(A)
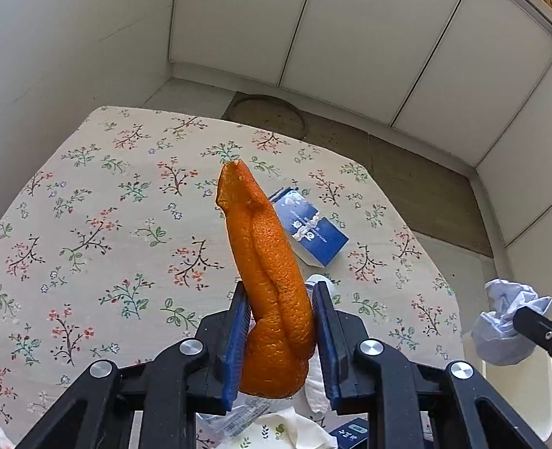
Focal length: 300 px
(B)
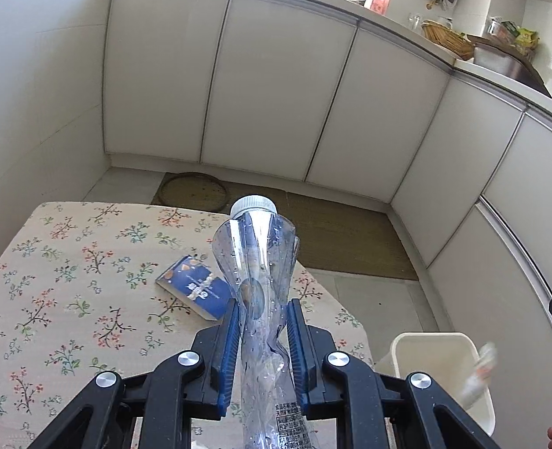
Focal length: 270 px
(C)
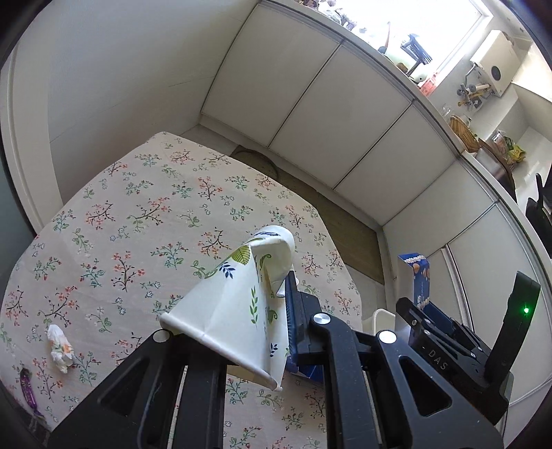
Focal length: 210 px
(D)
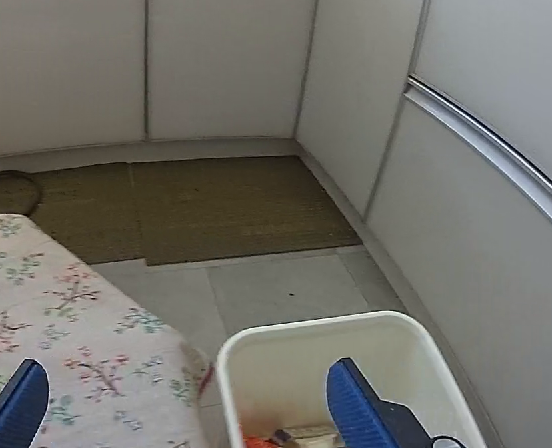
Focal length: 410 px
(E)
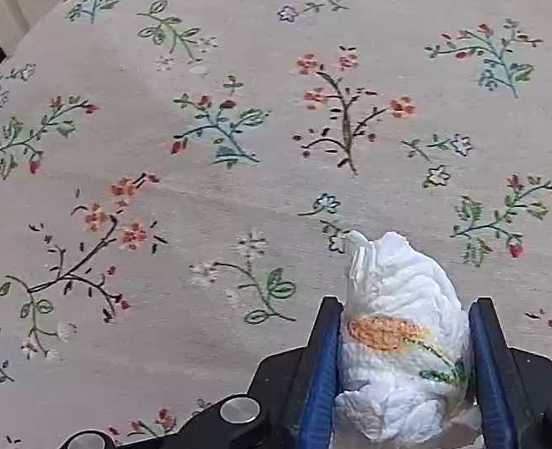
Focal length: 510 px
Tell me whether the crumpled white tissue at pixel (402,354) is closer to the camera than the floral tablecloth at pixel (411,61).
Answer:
Yes.
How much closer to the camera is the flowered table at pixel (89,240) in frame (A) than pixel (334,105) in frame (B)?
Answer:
57.7 cm.
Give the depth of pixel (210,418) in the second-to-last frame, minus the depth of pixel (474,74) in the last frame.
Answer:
13.8 cm.
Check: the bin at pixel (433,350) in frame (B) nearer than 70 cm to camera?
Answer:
Yes.
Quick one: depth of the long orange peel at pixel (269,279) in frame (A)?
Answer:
Roughly 11.2 cm.
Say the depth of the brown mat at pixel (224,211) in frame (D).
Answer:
Roughly 95.9 cm.
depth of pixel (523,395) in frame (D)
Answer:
Roughly 47.0 cm.
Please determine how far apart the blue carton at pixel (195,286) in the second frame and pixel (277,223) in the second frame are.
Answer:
Roughly 23.6 cm.
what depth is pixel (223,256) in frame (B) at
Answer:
Roughly 13.3 cm.
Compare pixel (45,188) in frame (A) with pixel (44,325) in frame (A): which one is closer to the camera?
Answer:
Pixel (44,325) in frame (A).
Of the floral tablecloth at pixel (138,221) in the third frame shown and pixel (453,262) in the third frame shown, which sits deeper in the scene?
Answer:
Pixel (453,262) in the third frame shown.
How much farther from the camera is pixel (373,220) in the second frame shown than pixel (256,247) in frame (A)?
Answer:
103.6 cm.
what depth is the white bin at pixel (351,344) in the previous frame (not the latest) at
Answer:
Roughly 41.2 cm.
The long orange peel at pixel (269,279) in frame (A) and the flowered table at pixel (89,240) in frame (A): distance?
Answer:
Roughly 26.6 cm.
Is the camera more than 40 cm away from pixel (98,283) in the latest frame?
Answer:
No.
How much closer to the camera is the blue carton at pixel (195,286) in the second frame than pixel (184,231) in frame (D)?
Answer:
54.6 cm.
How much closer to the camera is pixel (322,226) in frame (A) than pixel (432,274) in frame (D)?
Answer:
33.4 cm.
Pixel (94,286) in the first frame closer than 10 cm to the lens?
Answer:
No.
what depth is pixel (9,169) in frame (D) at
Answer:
Roughly 90.9 cm.
